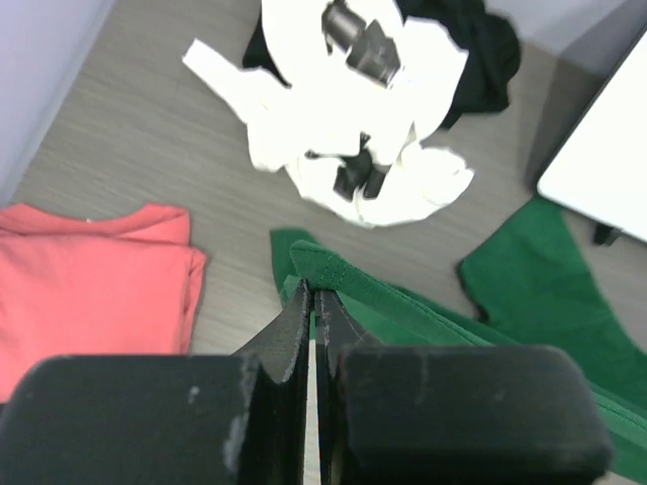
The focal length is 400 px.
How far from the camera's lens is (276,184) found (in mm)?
508

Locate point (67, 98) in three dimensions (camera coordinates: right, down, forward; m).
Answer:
(-0.316, -0.180, 0.482)

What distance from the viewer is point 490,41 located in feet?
1.71

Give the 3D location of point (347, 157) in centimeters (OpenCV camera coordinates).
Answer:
(2.7, -10.5, 47.8)

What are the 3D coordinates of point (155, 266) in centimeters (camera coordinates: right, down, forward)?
(-19.2, 2.4, 44.8)

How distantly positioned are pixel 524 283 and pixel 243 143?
419 millimetres

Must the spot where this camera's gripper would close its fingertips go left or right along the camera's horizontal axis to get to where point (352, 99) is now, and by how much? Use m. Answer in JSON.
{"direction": "right", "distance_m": 0.033}

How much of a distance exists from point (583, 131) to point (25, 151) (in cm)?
68.2

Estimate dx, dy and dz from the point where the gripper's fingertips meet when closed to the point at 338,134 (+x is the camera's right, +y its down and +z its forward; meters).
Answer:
(0.018, -0.139, 0.288)

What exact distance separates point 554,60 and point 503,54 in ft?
0.34

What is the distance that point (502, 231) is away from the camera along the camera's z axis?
0.54 m

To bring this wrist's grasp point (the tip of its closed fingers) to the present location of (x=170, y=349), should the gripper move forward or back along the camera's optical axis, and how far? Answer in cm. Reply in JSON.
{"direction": "forward", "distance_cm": 28.4}

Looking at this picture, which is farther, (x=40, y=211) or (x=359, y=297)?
(x=40, y=211)

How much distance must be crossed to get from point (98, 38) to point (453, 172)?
19.12 inches

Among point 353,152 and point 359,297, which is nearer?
point 359,297

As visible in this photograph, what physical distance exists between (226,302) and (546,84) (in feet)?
1.82

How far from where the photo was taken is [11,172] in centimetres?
46.3

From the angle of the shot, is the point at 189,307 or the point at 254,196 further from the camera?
the point at 254,196

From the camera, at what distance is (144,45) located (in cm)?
50.2

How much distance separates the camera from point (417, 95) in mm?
430

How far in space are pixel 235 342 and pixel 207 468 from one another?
1.548ft

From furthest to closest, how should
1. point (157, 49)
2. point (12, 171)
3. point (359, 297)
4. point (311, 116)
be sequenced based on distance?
1. point (157, 49)
2. point (12, 171)
3. point (311, 116)
4. point (359, 297)

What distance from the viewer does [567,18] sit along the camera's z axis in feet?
1.75

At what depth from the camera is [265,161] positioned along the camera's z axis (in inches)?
18.72

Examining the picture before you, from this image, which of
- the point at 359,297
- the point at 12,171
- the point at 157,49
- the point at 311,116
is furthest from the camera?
the point at 157,49

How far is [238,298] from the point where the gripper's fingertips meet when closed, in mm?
355

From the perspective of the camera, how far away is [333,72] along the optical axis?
422 millimetres
